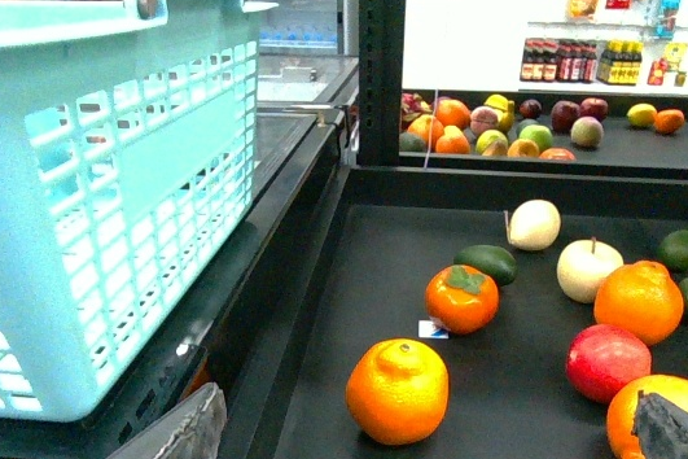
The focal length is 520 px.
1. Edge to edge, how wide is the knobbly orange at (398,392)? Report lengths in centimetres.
Around 10 centimetres across.
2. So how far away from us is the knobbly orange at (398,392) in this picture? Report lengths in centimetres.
About 47 centimetres.
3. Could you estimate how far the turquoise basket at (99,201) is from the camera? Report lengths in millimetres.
It's roughly 264 millimetres from the lens.
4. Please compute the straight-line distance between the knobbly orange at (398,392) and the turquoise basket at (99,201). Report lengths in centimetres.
Roughly 29 centimetres.
